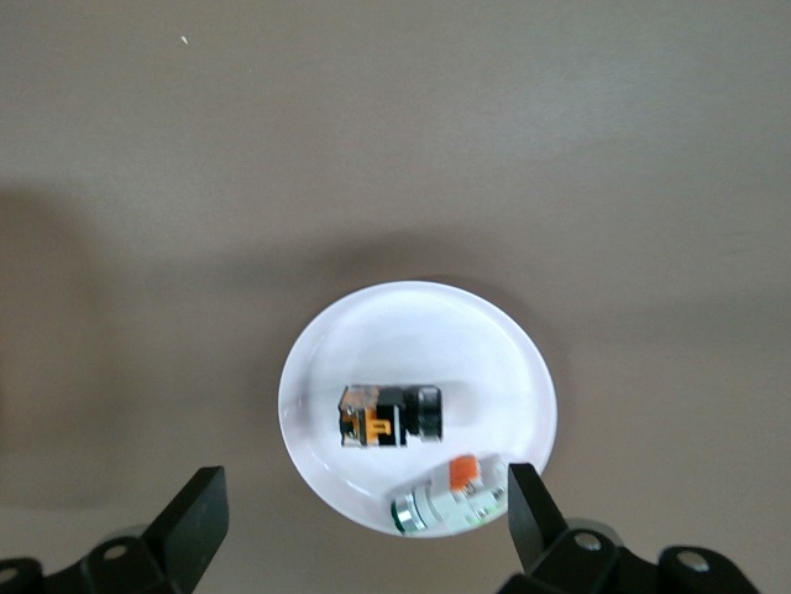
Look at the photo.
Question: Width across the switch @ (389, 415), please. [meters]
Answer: Somewhere near 0.039 meters.

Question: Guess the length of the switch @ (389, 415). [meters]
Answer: My estimate is 0.064 meters.

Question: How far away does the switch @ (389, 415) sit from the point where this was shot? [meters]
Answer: About 0.300 meters.

